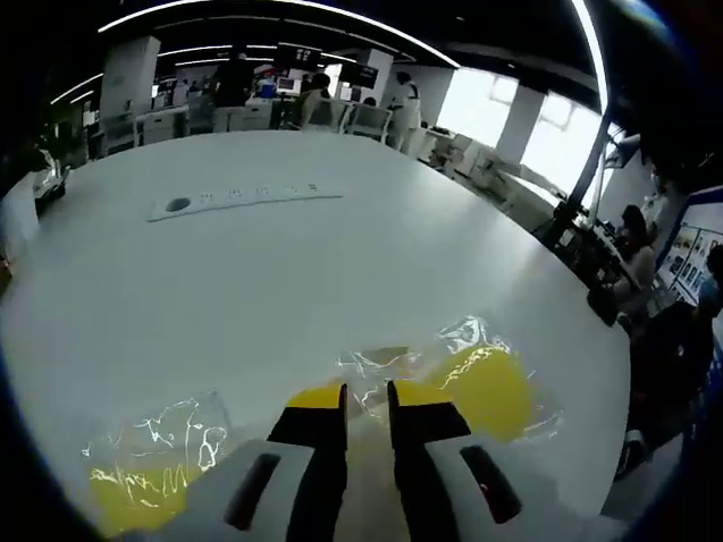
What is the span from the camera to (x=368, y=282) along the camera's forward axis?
227 millimetres

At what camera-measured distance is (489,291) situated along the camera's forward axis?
10.39 inches

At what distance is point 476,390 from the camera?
0.109m

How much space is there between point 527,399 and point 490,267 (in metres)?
0.239

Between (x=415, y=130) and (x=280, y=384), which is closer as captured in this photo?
(x=280, y=384)

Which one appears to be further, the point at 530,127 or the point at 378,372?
the point at 530,127

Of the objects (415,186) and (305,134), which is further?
(305,134)

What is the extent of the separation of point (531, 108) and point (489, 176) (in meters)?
1.800

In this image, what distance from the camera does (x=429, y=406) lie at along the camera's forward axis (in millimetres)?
78

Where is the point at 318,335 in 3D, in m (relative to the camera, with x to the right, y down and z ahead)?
(-0.032, 0.047, 0.171)

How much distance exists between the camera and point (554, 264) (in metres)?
0.409

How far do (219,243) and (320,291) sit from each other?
0.123 metres

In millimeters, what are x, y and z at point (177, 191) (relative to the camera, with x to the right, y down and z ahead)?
(-292, -126, 282)

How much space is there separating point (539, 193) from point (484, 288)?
6.809 feet

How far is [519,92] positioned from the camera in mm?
2940

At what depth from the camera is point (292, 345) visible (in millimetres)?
159

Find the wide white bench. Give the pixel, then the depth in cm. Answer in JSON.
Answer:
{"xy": [283, 271], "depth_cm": 21.2}

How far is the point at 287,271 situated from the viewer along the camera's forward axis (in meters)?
0.213
